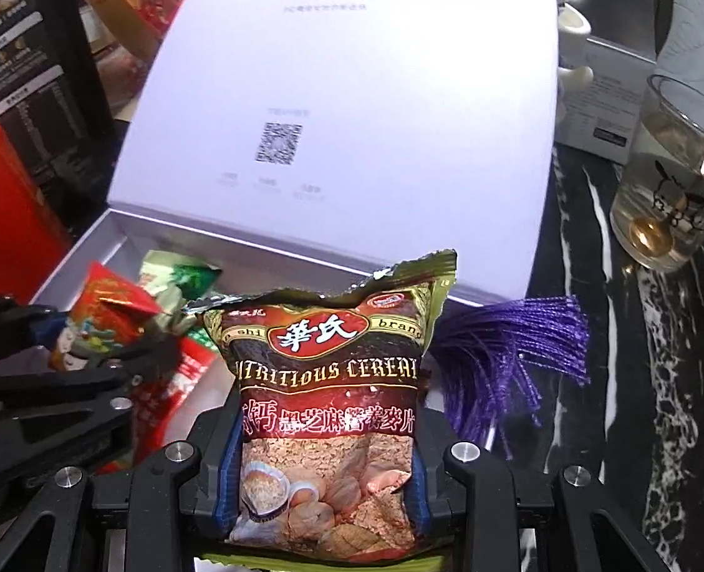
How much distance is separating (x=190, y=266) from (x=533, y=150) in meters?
0.171

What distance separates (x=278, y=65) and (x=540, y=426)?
0.213 m

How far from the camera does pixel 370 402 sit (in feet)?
0.272

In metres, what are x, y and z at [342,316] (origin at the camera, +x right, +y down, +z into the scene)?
(-0.003, 0.008, 0.103)

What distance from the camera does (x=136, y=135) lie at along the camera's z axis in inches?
7.31

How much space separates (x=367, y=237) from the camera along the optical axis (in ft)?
0.478

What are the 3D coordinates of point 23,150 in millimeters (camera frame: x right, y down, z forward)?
(-252, -104, 202)

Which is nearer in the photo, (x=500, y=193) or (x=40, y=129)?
(x=500, y=193)

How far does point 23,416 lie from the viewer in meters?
0.074

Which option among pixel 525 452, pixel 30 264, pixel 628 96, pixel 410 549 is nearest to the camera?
pixel 410 549

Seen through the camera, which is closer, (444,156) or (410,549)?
(410,549)

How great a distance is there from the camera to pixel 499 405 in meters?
0.112

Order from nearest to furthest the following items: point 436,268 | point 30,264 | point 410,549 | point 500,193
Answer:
point 410,549
point 436,268
point 500,193
point 30,264

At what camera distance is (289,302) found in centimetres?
11.3

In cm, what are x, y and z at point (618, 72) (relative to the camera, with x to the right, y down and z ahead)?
(21.3, -16.2, 21.2)

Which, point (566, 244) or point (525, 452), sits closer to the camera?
point (525, 452)

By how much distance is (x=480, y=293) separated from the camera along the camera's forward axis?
0.439 ft

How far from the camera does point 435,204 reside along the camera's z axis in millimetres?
138

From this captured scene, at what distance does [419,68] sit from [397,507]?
154 mm

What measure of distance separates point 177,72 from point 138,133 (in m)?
0.043

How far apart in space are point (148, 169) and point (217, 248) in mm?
65

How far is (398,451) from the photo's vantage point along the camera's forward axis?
0.259ft

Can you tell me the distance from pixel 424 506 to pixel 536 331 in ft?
0.253
